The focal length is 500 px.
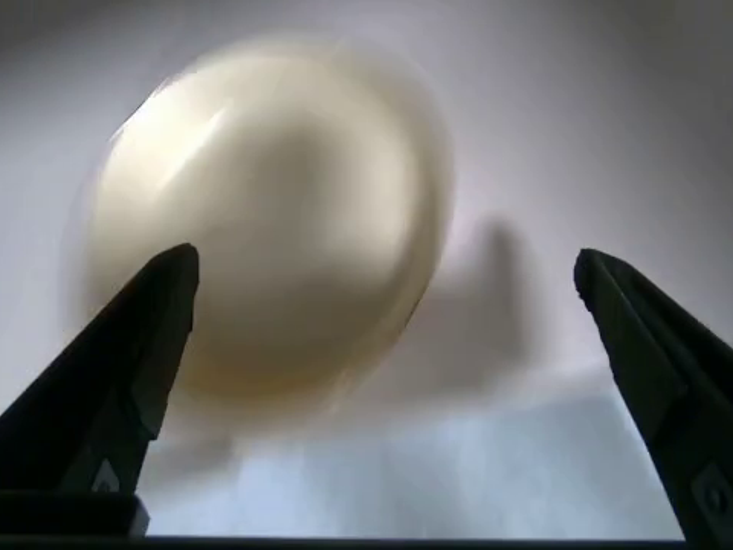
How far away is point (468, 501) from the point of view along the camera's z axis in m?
0.530

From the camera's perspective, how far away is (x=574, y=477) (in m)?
0.508

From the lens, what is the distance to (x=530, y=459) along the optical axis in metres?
0.521

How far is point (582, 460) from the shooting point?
1.665 feet

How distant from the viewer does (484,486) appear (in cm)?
52.8

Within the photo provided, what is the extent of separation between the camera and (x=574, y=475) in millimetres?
508

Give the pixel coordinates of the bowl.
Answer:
(274, 222)
